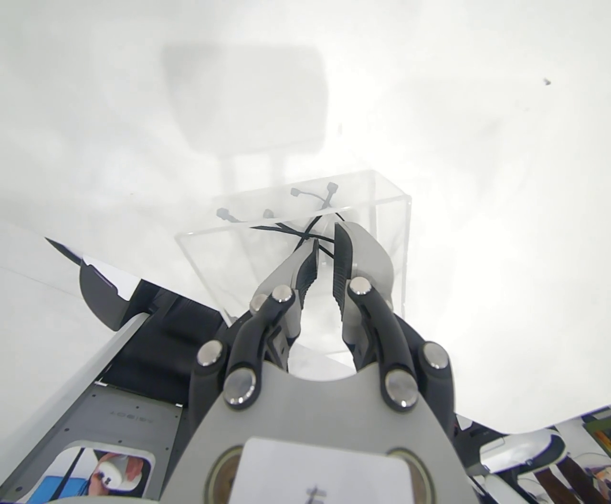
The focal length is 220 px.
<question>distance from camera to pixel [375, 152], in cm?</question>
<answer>Maybe 11.3 cm.</answer>
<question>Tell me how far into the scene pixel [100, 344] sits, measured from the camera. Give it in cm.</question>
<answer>I'd estimate 111.1 cm.</answer>
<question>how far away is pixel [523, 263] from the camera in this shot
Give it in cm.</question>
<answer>Estimated at 15.7 cm.</answer>
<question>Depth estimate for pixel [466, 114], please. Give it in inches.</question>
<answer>Approximately 4.2 in.</answer>
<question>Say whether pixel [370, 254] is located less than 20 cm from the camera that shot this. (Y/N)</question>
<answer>Y.</answer>
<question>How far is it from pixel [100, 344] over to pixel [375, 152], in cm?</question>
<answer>Just about 167.6 cm.</answer>
